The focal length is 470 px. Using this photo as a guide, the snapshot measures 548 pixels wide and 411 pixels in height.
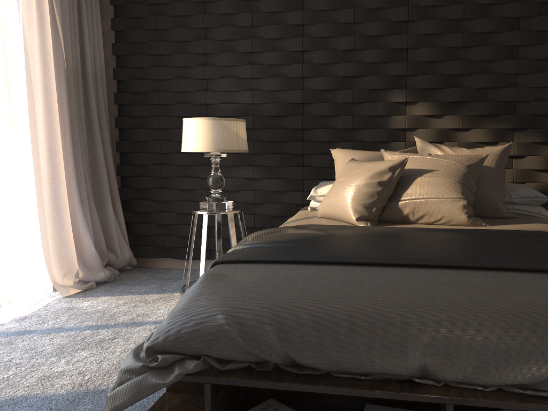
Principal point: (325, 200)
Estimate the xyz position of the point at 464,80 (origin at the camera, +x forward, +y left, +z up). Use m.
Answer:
(3.52, -1.04, 0.90)

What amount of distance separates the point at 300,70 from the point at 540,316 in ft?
8.87

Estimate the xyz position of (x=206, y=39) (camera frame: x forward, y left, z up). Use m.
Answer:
(3.78, 0.95, 1.30)

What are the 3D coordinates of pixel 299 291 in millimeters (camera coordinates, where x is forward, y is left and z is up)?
(1651, 93, -318)

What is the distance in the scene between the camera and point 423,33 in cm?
351

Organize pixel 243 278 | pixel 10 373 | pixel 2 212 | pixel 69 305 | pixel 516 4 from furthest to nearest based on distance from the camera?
pixel 516 4 > pixel 69 305 > pixel 2 212 > pixel 10 373 > pixel 243 278

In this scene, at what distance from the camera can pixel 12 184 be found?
115 inches

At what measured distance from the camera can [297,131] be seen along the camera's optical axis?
374 cm

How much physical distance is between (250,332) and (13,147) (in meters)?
2.25

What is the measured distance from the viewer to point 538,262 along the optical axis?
1.74 m

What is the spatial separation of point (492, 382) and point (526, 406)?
11 centimetres

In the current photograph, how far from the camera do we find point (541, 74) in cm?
340

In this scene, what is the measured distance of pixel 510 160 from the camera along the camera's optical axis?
353cm

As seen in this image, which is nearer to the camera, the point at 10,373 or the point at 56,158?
the point at 10,373

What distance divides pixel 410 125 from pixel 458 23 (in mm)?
815

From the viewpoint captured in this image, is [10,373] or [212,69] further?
[212,69]

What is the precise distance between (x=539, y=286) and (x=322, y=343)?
0.76 meters

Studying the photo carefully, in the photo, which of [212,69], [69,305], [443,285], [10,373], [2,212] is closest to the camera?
[443,285]

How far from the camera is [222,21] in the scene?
12.3 feet

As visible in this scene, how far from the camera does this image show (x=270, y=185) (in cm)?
379

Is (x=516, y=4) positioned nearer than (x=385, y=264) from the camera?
No

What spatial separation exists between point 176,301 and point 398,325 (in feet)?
6.88

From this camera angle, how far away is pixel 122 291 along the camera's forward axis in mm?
3415
